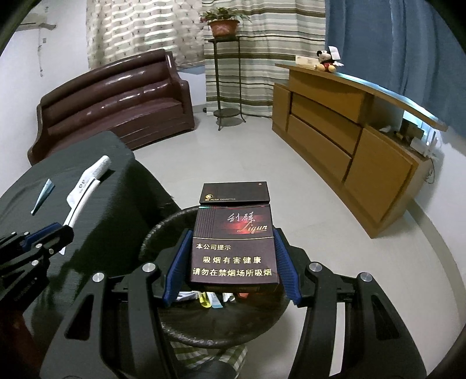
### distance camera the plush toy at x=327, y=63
roughly 80.9 centimeters

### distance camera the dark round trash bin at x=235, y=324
roughly 19.2 centimeters

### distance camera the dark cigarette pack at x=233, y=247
roughly 10.1 centimeters

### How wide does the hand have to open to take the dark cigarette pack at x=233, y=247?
roughly 4.9 centimeters

